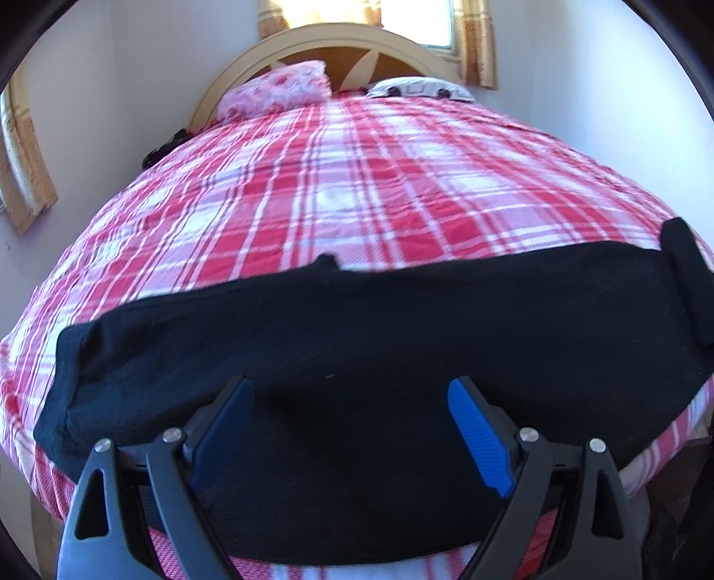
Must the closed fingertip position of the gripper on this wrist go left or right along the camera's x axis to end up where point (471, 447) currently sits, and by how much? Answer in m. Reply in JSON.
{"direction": "right", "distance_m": 0.042}

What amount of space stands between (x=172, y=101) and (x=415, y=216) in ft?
6.31

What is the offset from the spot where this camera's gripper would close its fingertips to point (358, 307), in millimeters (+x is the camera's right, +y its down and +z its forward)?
(5, -33, 6)

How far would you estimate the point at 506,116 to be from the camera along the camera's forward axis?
32.26 inches

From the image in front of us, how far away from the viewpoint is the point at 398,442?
9.7 cm

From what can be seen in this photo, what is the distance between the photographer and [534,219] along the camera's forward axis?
0.600 feet

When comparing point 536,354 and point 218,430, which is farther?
point 536,354

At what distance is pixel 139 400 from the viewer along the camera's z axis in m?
0.11

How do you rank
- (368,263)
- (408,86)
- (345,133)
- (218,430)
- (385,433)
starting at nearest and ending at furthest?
(218,430) → (385,433) → (368,263) → (345,133) → (408,86)

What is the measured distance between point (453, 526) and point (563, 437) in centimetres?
6.1

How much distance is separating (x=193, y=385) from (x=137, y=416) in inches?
1.60

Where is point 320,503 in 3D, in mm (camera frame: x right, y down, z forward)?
(-11, 76, 84)

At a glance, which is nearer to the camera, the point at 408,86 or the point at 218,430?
the point at 218,430

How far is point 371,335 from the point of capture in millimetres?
125

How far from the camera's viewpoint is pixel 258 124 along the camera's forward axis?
0.73m

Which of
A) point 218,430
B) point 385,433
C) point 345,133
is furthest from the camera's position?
point 345,133

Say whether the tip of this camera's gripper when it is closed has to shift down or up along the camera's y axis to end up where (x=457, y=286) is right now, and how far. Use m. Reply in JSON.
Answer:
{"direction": "up", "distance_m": 0.045}

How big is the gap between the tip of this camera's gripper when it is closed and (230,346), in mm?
63

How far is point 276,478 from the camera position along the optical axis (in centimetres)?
9.1

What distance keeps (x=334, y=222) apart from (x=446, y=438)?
0.624 ft

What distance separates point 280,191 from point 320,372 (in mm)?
244

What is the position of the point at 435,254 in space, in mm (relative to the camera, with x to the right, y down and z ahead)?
(61, -36, 185)

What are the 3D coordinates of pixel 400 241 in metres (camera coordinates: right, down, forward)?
(0.038, -0.048, 0.201)

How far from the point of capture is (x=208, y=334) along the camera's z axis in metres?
0.14

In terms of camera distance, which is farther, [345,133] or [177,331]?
[345,133]

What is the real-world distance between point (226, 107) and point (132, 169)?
3.064 ft

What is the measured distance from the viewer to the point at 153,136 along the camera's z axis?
1.21 meters
